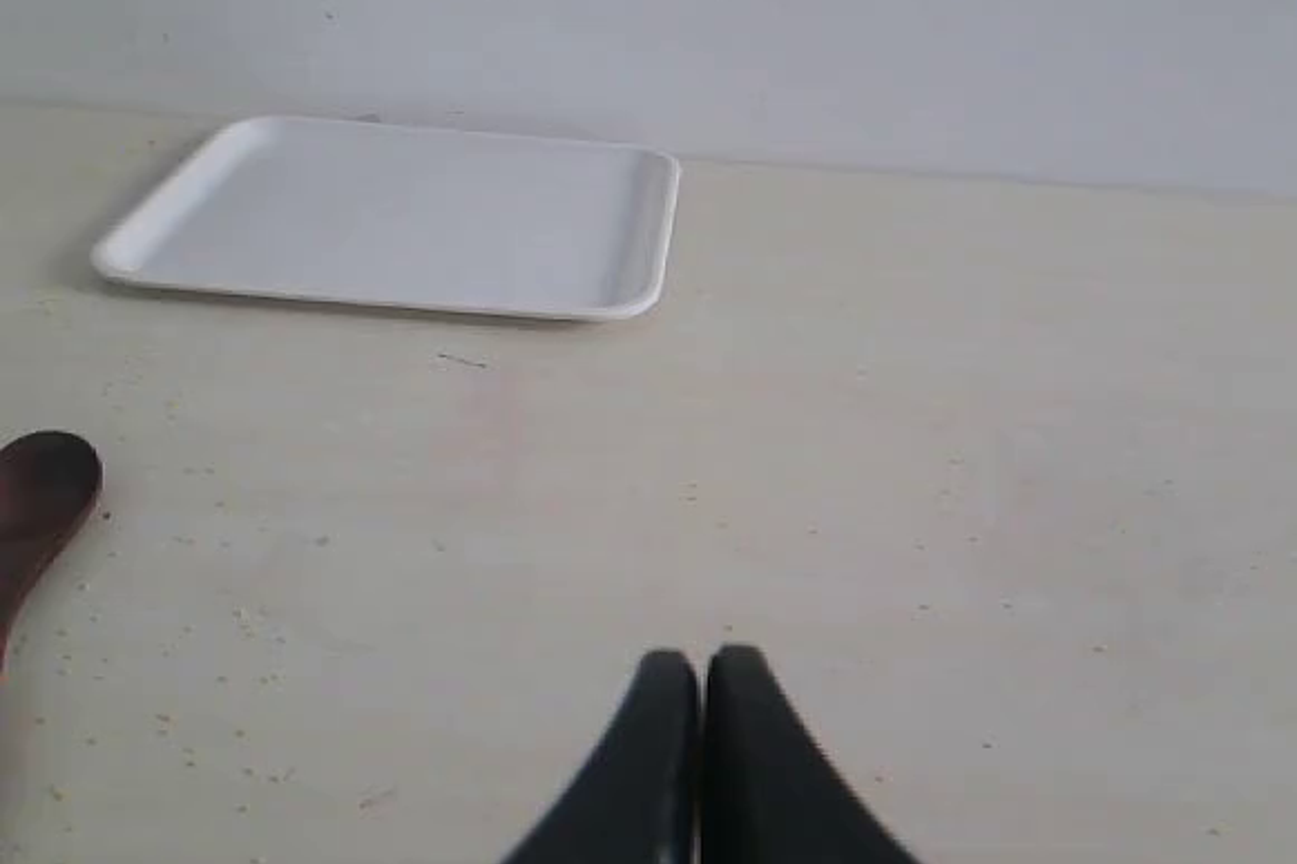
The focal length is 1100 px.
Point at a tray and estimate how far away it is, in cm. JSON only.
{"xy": [405, 217], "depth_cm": 56.9}
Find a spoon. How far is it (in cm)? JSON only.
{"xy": [41, 505], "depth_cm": 37.7}
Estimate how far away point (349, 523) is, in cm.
38.8
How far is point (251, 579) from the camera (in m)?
0.364
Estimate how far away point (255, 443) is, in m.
0.419
